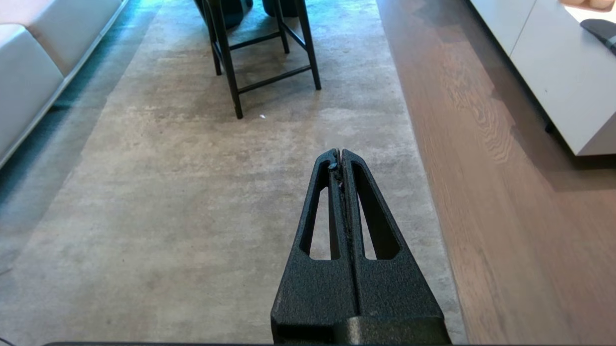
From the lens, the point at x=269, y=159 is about 128.8 cm away.
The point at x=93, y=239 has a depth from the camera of 112.8 cm.
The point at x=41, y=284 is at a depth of 104.2 cm.
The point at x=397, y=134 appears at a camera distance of 133.0 cm.
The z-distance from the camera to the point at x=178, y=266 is 103.8 cm.
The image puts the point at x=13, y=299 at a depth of 101.5 cm.
